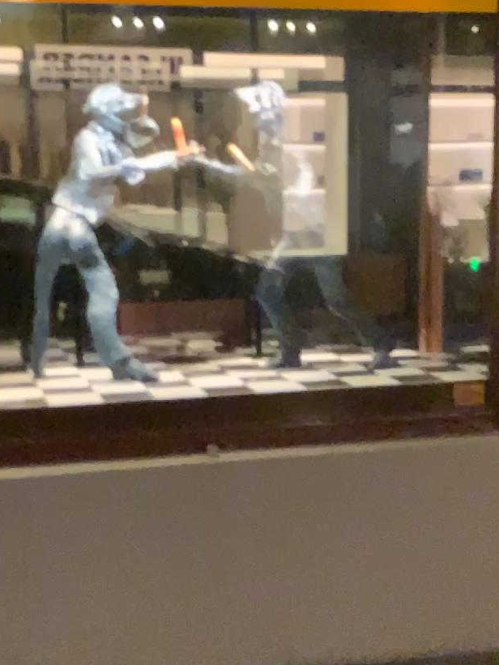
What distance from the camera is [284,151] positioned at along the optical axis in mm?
3948

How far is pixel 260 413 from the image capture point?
12.4ft

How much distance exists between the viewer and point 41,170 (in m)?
3.58

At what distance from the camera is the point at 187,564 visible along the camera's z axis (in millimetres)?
3646

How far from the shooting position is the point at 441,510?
3.84 meters

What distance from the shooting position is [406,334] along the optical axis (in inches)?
181

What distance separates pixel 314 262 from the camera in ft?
13.4

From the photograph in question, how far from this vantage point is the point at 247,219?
4.00 metres

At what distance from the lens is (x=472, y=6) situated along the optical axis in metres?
3.78
